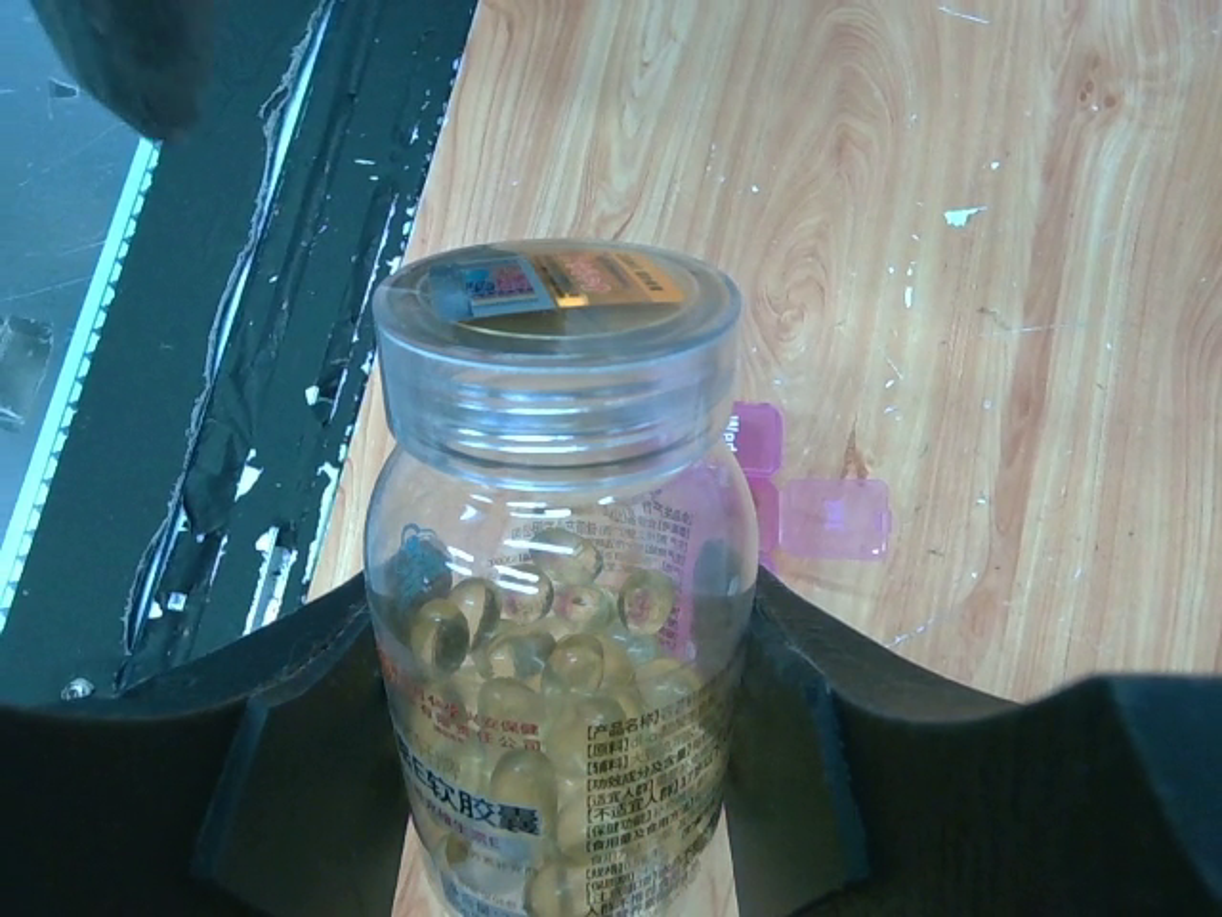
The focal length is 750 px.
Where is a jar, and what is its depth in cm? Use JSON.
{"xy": [562, 543], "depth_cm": 7.6}
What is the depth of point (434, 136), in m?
0.323
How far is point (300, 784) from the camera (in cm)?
7.8
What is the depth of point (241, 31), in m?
0.328
